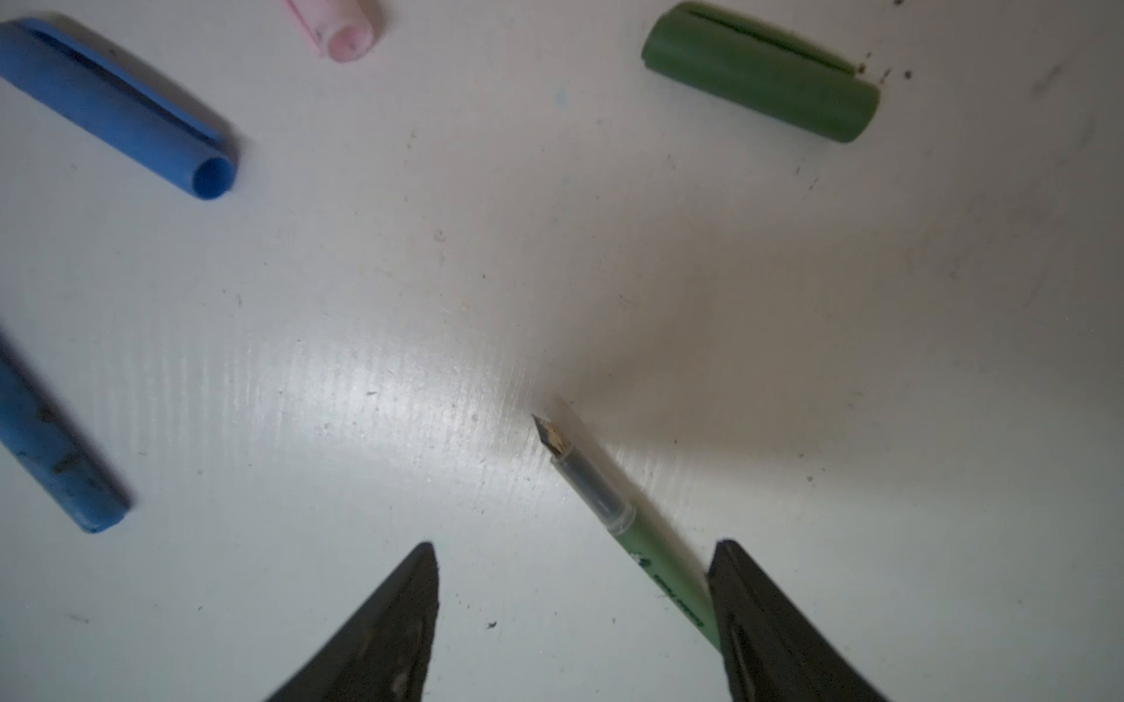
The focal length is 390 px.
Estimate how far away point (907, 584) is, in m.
0.14
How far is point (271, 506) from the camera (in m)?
0.13
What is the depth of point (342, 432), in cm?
12.6
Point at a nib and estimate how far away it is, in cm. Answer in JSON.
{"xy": [552, 437], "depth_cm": 12.4}
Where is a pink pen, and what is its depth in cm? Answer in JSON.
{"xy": [337, 27], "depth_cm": 9.4}
